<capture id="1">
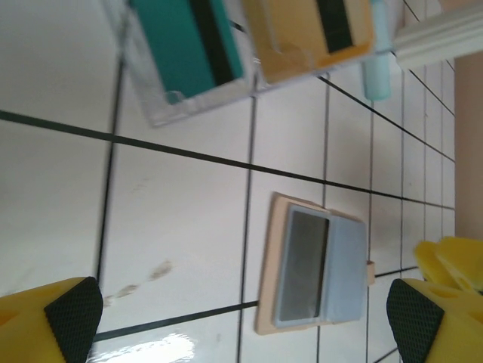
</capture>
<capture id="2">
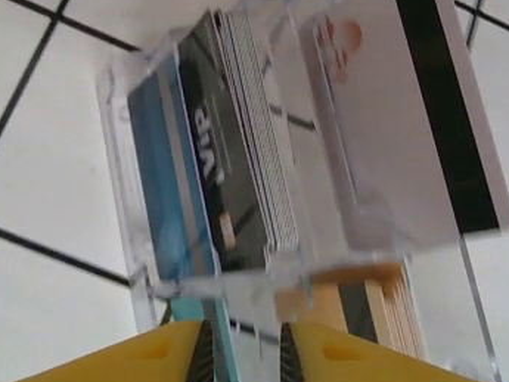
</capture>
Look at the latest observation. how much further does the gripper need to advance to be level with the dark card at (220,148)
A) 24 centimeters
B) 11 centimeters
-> B) 11 centimeters
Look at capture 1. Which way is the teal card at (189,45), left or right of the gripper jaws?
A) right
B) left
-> B) left
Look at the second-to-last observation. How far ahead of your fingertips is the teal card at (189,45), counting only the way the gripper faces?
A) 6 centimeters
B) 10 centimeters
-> B) 10 centimeters
